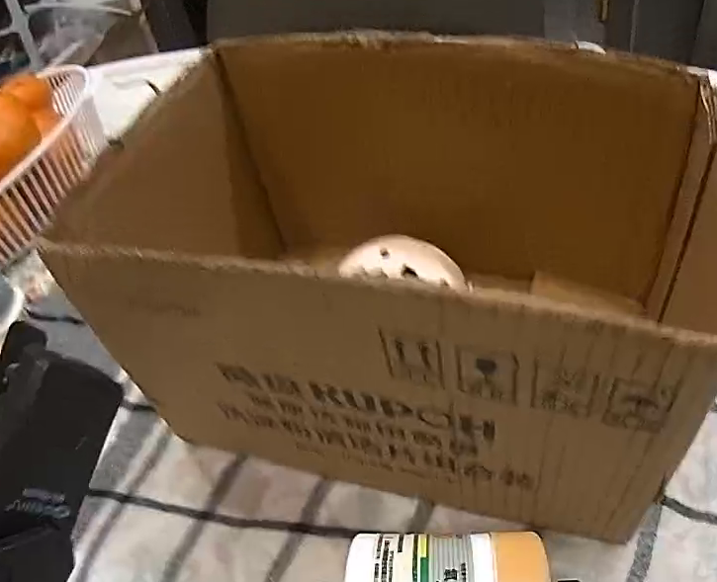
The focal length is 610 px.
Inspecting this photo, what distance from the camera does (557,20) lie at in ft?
6.982

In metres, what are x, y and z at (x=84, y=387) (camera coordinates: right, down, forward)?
(-0.067, 0.020, 0.137)

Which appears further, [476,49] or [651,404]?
[476,49]

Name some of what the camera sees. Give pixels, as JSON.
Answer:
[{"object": "pale round perforated ball", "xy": [403, 264]}]

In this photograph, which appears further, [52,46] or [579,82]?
[52,46]

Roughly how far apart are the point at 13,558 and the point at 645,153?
0.268m

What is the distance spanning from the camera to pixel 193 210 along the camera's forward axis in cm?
29.2

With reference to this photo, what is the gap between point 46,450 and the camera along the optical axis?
0.133 m

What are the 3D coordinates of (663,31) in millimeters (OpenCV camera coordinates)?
(757, -746, 1387)

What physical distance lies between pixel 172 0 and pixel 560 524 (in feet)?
5.978

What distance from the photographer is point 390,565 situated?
10.5cm

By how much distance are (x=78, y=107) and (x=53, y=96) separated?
136mm

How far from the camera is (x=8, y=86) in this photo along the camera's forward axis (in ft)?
1.745

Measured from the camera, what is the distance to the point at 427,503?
0.863 feet

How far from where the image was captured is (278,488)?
0.926 feet

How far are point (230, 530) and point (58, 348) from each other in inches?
7.71

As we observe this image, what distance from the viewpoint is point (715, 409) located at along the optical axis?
0.264 metres

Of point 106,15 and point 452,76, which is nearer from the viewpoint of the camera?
point 452,76
